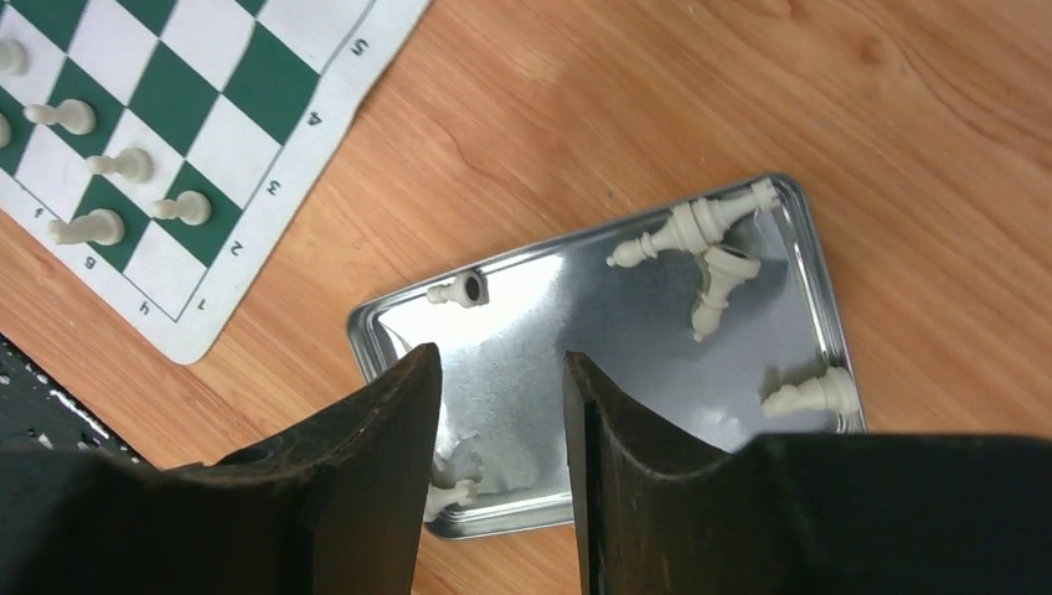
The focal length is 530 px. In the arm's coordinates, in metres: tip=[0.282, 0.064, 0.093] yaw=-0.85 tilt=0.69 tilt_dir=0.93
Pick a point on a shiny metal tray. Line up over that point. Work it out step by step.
Shiny metal tray: at (567, 304)
Where the gripper would land: (539, 301)
Gap right in the image ~ 0.011 m
Gap up in the image ~ -0.002 m
Image right, in the arm's axes = (cos(yaw), sin(yaw)) = (cos(-0.85), sin(-0.85)) = (0.660, -0.751)
Image up, in the arm's axes = (-sin(yaw), cos(yaw)) = (0.751, 0.660)
Move = gap right * image right + gap up * image up = 0.011 * (0.660, -0.751) + (-0.002) * (0.751, 0.660) = (0.006, -0.010) m
Target = tip + move = (0.282, 0.064) + (0.006, -0.010) = (0.288, 0.054) m
Distance to move = sqrt(0.006**2 + (-0.010)**2) = 0.012 m
Lined up already (within 0.02 m)? 0.012 < 0.02, so yes
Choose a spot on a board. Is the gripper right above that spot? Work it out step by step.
Board: at (225, 83)
Where the gripper would land: (539, 301)
Gap right in the image ~ -0.141 m
Gap up in the image ~ 0.093 m
Image right, in the arm's axes = (cos(yaw), sin(yaw)) = (cos(-0.85), sin(-0.85)) = (0.660, -0.751)
Image up, in the arm's axes = (-sin(yaw), cos(yaw)) = (0.751, 0.660)
Move = gap right * image right + gap up * image up = -0.141 * (0.660, -0.751) + 0.093 * (0.751, 0.660) = (-0.023, 0.167) m
Target = tip + move = (0.282, 0.064) + (-0.023, 0.167) = (0.259, 0.231) m
Distance to move = sqrt((-0.023)**2 + 0.167**2) = 0.169 m
Lined up (within 0.02 m)? 0.169 >= 0.02, so no
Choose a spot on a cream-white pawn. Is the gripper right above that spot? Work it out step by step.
Cream-white pawn: at (187, 210)
Where the gripper would land: (539, 301)
Gap right in the image ~ -0.165 m
Gap up in the image ~ 0.037 m
Image right, in the arm's axes = (cos(yaw), sin(yaw)) = (cos(-0.85), sin(-0.85)) = (0.660, -0.751)
Image up, in the arm's axes = (-sin(yaw), cos(yaw)) = (0.751, 0.660)
Move = gap right * image right + gap up * image up = -0.165 * (0.660, -0.751) + 0.037 * (0.751, 0.660) = (-0.081, 0.148) m
Target = tip + move = (0.282, 0.064) + (-0.081, 0.148) = (0.201, 0.212) m
Distance to move = sqrt((-0.081)**2 + 0.148**2) = 0.169 m
Lined up (within 0.02 m)? 0.169 >= 0.02, so no
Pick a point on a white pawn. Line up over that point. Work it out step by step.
White pawn: at (97, 228)
Where the gripper would land: (539, 301)
Gap right in the image ~ -0.218 m
Gap up in the image ~ 0.029 m
Image right, in the arm's axes = (cos(yaw), sin(yaw)) = (cos(-0.85), sin(-0.85)) = (0.660, -0.751)
Image up, in the arm's axes = (-sin(yaw), cos(yaw)) = (0.751, 0.660)
Move = gap right * image right + gap up * image up = -0.218 * (0.660, -0.751) + 0.029 * (0.751, 0.660) = (-0.122, 0.183) m
Target = tip + move = (0.282, 0.064) + (-0.122, 0.183) = (0.160, 0.247) m
Distance to move = sqrt((-0.122)**2 + 0.183**2) = 0.220 m
Lined up already (within 0.02 m)? 0.220 >= 0.02, so no
